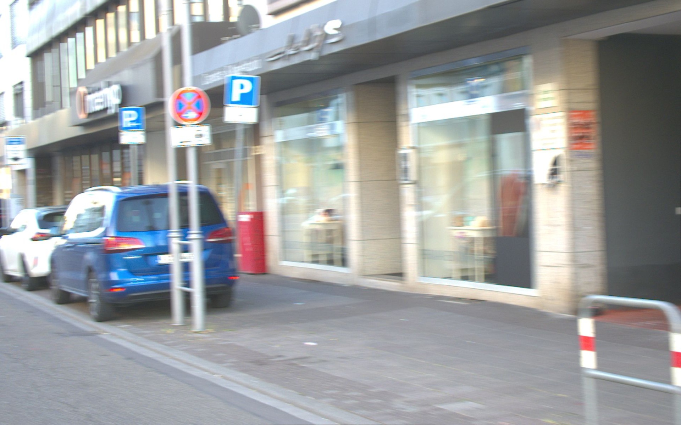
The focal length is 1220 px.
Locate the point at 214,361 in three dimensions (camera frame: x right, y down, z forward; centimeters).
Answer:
(-115, 142, 1133)

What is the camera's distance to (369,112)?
58.9ft

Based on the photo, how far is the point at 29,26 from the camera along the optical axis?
46.6m

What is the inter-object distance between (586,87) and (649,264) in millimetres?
2085

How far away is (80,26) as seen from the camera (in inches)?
1441

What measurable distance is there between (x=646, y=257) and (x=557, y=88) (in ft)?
6.82

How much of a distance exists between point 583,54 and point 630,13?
107 cm

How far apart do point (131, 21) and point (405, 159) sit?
50.9 feet

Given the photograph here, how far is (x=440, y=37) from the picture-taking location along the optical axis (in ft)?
46.1

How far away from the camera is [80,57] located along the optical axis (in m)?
37.8

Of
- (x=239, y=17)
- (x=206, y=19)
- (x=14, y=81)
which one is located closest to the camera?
(x=206, y=19)

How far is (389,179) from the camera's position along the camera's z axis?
1805 centimetres

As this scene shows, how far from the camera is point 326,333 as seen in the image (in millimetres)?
12922

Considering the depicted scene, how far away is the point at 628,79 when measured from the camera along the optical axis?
1323cm

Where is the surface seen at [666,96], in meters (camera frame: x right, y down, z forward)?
(3.62, -1.22, 13.38)

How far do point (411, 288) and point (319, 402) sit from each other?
7.75 meters

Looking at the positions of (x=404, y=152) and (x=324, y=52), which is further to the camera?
(x=404, y=152)

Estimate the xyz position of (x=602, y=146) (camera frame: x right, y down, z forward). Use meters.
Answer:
(2.83, -0.65, 13.02)

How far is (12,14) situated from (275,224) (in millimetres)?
30400

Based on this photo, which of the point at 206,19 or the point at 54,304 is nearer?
the point at 54,304

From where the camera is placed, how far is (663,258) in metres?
13.3

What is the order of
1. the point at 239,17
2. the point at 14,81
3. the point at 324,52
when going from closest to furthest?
the point at 324,52
the point at 239,17
the point at 14,81

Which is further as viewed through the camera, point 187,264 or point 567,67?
point 187,264
